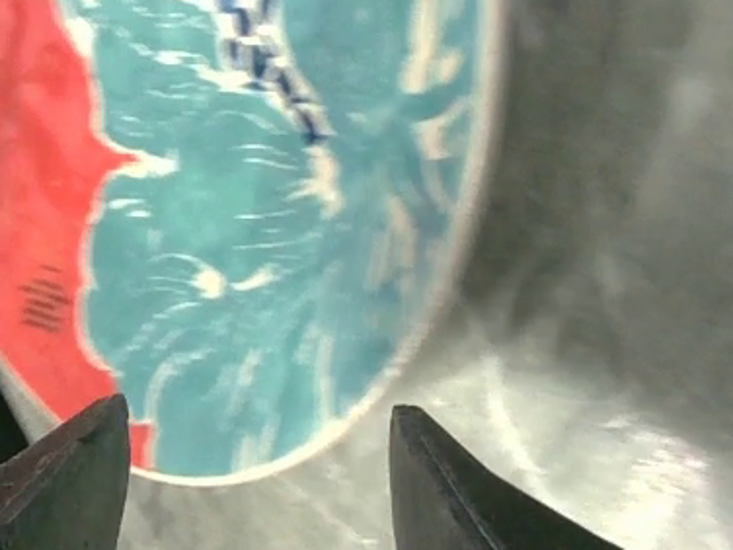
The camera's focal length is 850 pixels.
the spot at (225, 316) observed depth - 19.4 centimetres
Euclidean distance the spot at (153, 117) to the spot at (225, 316) - 5.1 centimetres
the spot at (153, 117) camera distance - 19.9 centimetres
farther one between the spot at (654, 90) and the spot at (34, 309) - The spot at (34, 309)
depth reading for the spot at (615, 106) - 14.1 centimetres
the spot at (607, 511) camera distance - 16.0 centimetres
